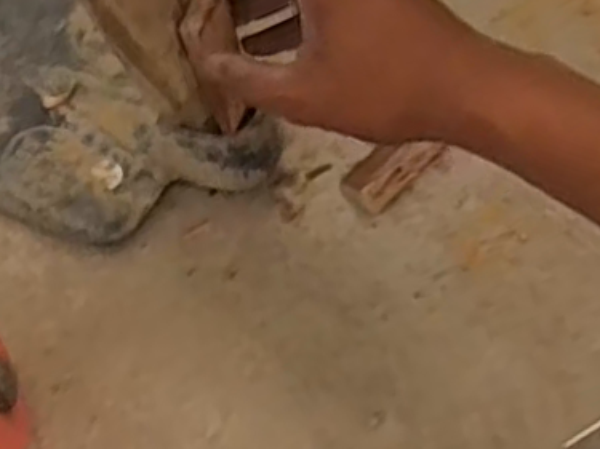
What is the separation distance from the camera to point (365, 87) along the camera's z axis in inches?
15.51

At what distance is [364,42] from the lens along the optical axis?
392 millimetres

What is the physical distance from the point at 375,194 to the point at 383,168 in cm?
1.5

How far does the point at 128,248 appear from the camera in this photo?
0.53 meters

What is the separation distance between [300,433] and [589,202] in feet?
0.68

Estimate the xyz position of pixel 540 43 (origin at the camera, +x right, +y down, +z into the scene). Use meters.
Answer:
(0.144, -0.109, 0.611)

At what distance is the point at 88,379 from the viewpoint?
504 millimetres

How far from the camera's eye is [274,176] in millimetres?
554

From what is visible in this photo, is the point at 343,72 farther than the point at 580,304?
No

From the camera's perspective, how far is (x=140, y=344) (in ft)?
1.69

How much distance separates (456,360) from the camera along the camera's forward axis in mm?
527

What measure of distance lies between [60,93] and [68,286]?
0.383 feet

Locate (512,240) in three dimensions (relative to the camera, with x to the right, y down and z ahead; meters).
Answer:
(0.116, 0.009, 0.548)

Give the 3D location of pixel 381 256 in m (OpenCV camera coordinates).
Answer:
(0.045, 0.018, 0.547)

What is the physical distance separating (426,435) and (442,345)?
0.165 feet

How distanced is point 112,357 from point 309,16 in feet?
0.71

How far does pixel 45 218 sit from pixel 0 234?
28mm

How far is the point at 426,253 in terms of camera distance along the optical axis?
54.8 centimetres

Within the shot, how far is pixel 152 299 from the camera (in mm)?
525
